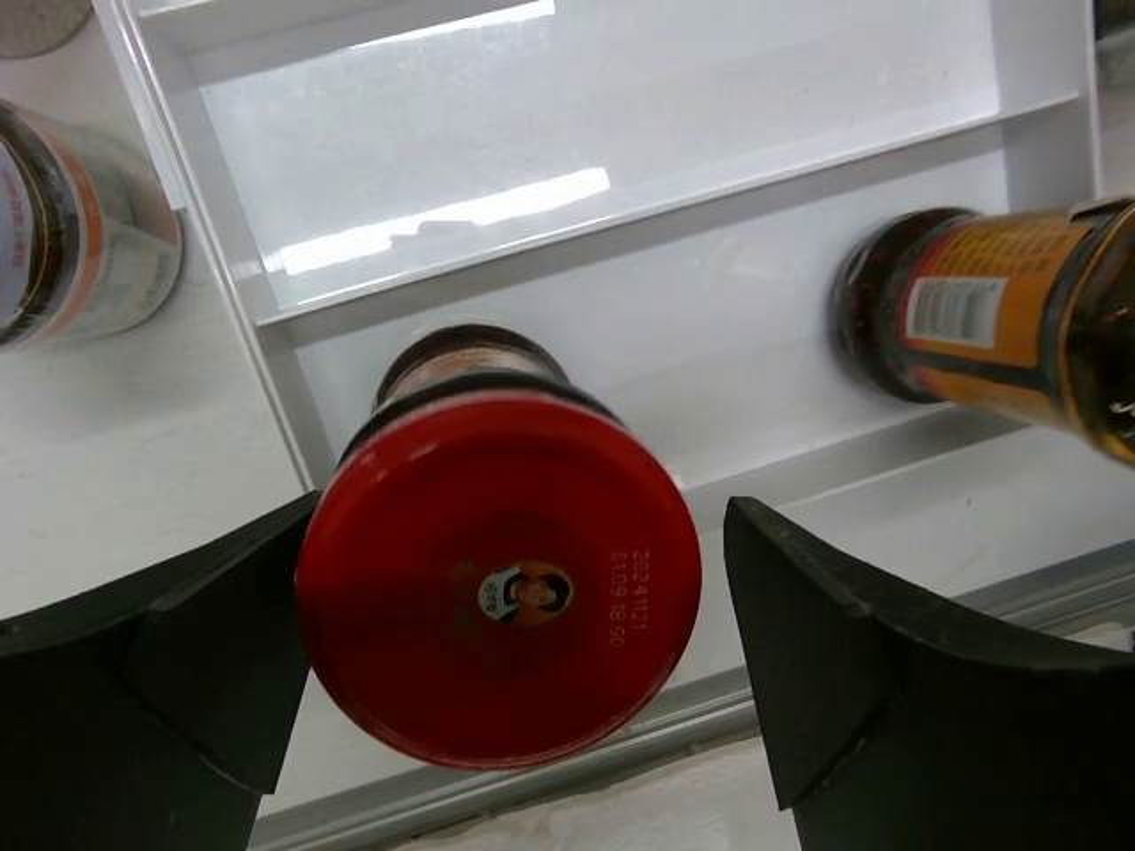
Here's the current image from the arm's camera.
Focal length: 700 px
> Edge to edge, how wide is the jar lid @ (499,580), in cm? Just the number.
6.0
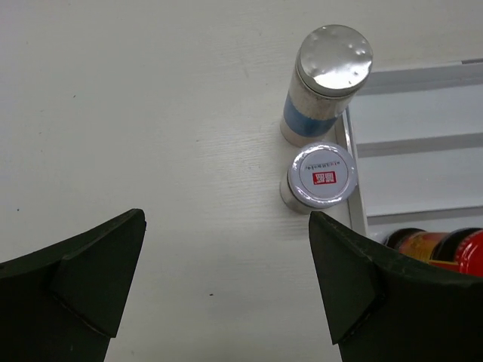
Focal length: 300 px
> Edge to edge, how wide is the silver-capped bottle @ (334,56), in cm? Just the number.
5.2
